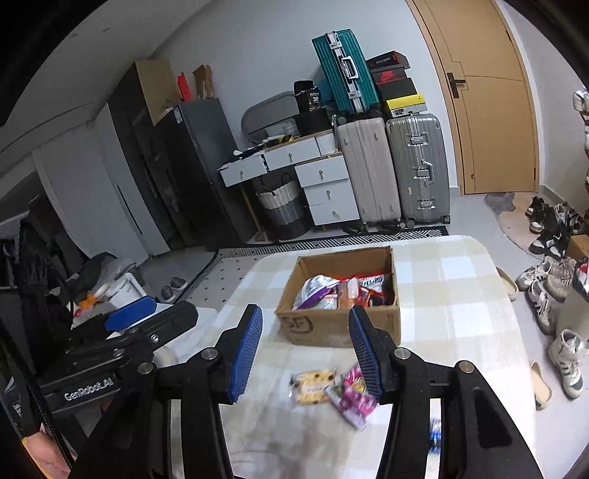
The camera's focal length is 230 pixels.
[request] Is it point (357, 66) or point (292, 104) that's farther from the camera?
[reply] Point (292, 104).
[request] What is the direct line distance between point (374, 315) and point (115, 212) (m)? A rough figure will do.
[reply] 3.6 m.
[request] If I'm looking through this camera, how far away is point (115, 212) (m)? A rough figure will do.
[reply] 2.4 m.
